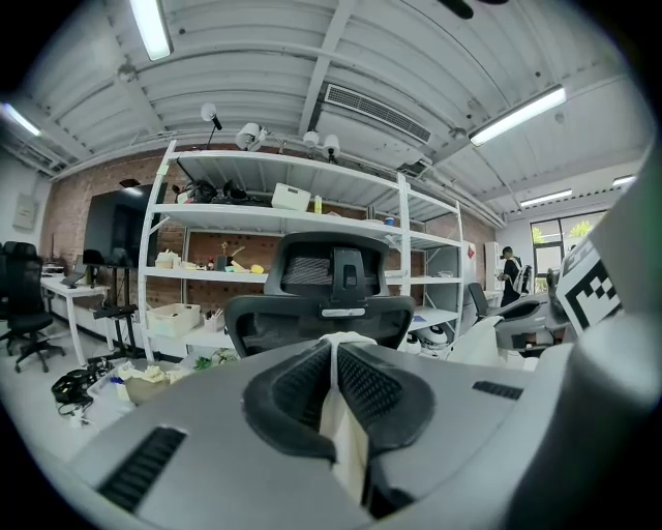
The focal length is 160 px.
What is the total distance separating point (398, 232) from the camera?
3.989 feet

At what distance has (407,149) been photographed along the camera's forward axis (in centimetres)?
151.1

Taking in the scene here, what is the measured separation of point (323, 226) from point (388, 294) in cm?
86.2

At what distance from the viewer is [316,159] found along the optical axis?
5.490 feet

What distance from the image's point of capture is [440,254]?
6.091 feet

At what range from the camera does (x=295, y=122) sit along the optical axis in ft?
4.915

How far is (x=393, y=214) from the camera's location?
1.957 metres

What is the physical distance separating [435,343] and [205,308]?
2.484 meters

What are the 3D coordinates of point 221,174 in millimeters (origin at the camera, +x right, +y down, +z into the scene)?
(-917, -757, 1046)

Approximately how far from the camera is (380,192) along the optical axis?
1399mm

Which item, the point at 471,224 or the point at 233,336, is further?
the point at 471,224

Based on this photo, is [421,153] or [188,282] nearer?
[188,282]

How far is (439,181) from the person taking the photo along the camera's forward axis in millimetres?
1972

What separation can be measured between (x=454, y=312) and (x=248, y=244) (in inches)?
97.94

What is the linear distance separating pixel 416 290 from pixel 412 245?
66.3cm

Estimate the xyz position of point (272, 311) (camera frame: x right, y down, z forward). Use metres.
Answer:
(-0.115, 0.091, 0.289)

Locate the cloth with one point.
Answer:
[344,424]

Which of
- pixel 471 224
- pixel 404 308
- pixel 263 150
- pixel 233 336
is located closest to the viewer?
pixel 233 336
